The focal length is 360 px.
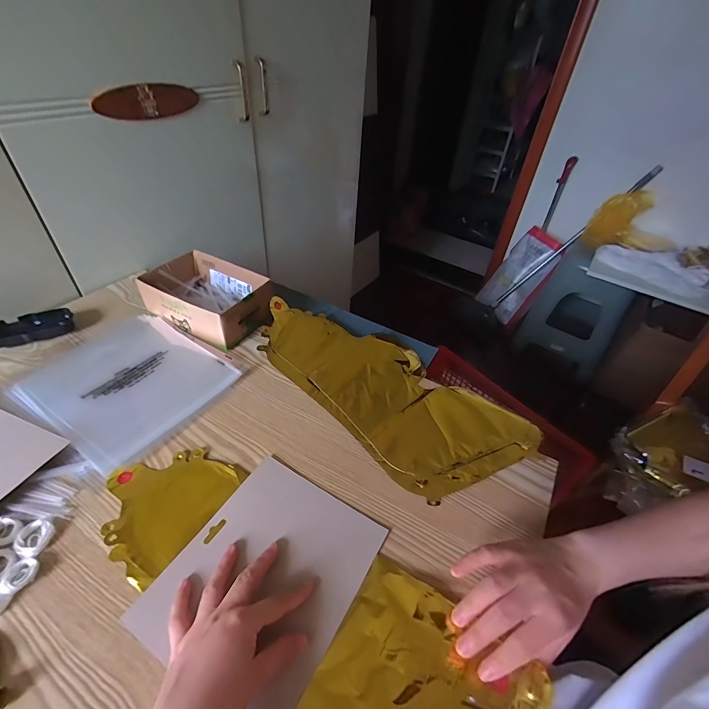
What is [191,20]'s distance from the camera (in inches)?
27.19

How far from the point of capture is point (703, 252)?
1.82 metres

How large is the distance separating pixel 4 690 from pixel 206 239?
0.81 meters

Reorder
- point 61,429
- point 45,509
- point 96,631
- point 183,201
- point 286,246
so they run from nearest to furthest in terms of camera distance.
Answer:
point 96,631 < point 45,509 < point 61,429 < point 183,201 < point 286,246

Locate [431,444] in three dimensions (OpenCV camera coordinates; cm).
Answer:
(9.9, 11.6, 47.0)

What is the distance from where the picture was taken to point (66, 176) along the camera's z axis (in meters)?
0.66

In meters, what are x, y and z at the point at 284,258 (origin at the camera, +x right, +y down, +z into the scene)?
(-0.272, -0.374, 1.421)

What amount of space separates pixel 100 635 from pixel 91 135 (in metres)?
0.77

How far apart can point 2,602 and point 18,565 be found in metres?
0.03

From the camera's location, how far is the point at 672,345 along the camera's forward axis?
1.58m

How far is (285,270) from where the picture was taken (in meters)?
1.45

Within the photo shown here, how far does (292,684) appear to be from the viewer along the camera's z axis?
0.29 m

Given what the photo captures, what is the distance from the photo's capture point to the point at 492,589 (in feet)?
0.98

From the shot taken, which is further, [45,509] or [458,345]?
[458,345]

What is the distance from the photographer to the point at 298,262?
4.803 ft

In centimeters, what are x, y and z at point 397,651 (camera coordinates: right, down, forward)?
(3.7, 25.5, 31.3)

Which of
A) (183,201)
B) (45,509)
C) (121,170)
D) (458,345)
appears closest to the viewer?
(45,509)

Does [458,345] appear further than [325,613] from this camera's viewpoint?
Yes

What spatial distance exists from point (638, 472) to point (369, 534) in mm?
681

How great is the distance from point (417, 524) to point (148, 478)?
30.6 centimetres

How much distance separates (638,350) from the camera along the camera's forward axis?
1.67 metres

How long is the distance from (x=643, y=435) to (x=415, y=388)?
592mm
